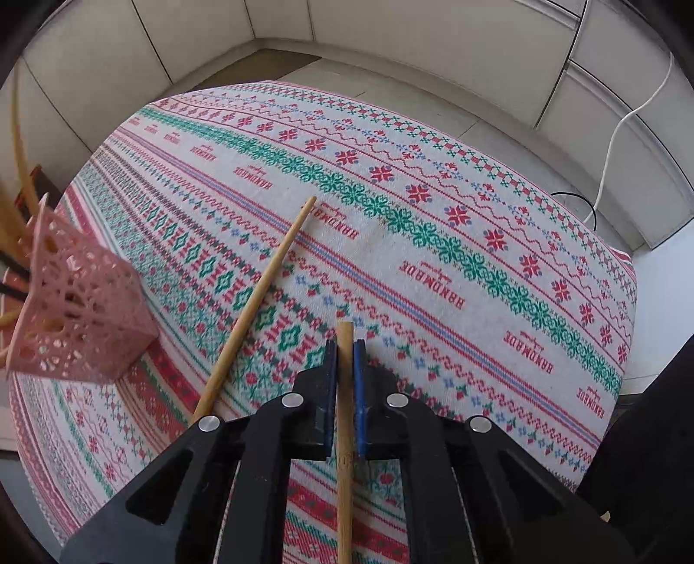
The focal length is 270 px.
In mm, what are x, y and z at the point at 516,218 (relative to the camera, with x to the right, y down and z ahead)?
(113, -44, 149)

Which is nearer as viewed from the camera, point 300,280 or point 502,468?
point 502,468

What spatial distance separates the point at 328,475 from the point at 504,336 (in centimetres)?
11.8

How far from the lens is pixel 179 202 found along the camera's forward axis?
0.570ft

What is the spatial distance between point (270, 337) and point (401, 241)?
0.09 m

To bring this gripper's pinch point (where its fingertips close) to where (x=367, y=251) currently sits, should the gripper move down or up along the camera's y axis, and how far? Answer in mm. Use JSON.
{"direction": "up", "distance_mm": 53}

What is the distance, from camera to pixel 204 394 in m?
0.12

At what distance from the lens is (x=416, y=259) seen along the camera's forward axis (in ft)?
0.47

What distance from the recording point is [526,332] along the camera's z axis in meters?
0.12

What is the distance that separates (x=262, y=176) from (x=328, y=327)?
11.7 centimetres

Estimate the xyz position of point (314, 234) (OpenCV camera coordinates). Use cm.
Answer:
(-1.9, -2.9, 15.4)

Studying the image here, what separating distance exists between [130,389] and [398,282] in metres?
0.19

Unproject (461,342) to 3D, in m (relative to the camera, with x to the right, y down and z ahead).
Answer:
(0.059, 0.031, 0.128)

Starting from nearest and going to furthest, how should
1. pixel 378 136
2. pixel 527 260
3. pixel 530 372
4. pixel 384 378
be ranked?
pixel 384 378 < pixel 530 372 < pixel 527 260 < pixel 378 136

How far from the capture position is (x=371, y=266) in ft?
0.48

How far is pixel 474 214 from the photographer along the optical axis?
0.499ft

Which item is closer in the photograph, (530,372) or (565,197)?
(530,372)

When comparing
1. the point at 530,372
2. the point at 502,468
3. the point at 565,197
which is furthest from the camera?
the point at 565,197

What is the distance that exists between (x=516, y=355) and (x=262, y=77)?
1.02 meters

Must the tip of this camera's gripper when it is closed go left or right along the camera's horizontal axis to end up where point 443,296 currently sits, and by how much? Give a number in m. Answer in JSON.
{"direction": "right", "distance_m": 0.051}

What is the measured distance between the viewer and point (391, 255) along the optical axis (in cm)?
14.7

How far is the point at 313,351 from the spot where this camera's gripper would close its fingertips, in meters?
0.02

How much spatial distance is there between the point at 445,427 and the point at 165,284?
0.584ft

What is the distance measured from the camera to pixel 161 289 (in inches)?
5.91

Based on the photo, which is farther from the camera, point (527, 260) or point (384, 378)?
point (527, 260)

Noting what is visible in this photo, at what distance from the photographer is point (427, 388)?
0.12m

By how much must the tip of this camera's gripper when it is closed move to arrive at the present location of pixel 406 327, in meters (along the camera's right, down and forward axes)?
(0.030, -0.013, 0.001)
